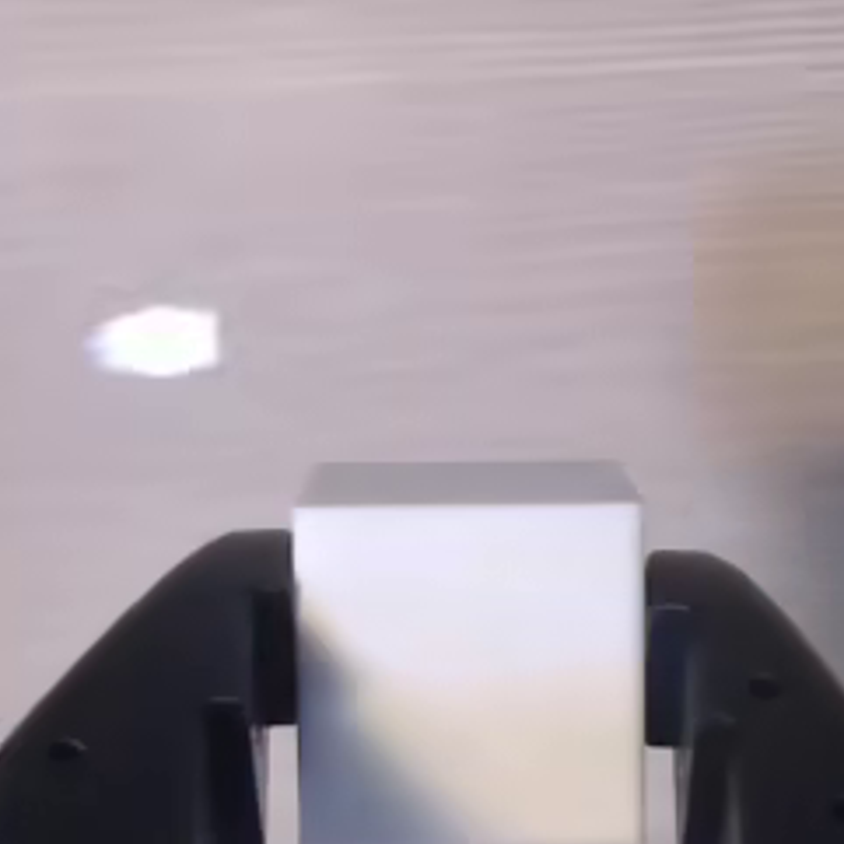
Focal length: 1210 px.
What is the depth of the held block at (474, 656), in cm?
11.6
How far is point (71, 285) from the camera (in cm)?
21.6
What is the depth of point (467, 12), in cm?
20.4
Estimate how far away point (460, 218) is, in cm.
20.7
